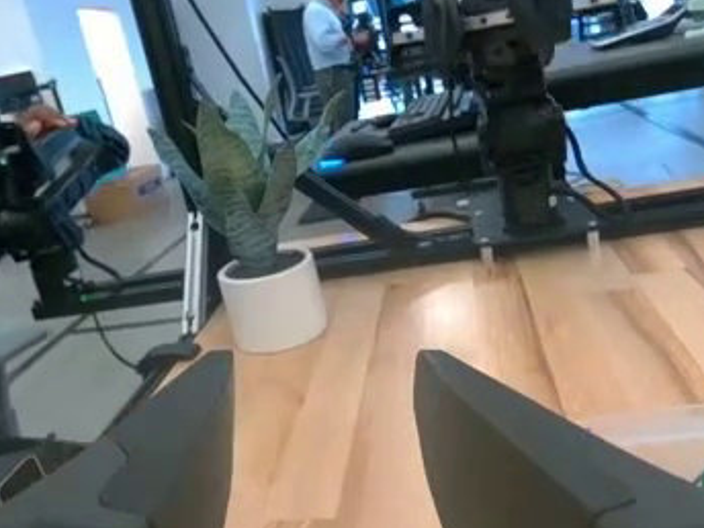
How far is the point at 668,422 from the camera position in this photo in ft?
1.384

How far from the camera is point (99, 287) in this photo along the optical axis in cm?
85.3

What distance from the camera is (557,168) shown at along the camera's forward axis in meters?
0.738

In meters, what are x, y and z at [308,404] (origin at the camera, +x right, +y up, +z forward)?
(-0.036, -0.109, 0.513)

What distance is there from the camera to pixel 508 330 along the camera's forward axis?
0.571 m

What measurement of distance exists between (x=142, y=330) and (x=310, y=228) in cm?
26.9

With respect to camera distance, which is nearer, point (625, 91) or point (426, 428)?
point (426, 428)

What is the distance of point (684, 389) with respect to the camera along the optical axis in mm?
451

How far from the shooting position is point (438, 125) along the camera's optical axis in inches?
44.65

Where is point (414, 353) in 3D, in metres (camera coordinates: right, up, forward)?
(0.050, -0.074, 0.564)

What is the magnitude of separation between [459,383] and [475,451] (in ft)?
0.035

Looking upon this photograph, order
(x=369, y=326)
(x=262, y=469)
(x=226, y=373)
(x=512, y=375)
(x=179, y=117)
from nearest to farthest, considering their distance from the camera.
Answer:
(x=226, y=373), (x=262, y=469), (x=512, y=375), (x=369, y=326), (x=179, y=117)

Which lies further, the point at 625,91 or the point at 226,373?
the point at 625,91

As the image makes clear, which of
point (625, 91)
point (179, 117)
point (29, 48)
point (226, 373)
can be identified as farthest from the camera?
point (29, 48)

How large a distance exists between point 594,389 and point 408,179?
0.650 meters

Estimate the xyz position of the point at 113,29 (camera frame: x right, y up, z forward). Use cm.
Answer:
(-189.6, 186.1, 502.8)

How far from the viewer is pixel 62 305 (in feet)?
2.738

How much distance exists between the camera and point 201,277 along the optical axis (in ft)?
2.423

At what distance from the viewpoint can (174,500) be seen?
63mm

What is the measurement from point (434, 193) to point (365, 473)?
0.730m

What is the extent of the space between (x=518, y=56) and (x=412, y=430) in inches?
12.13

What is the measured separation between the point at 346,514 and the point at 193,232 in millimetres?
442

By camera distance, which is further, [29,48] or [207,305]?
[29,48]
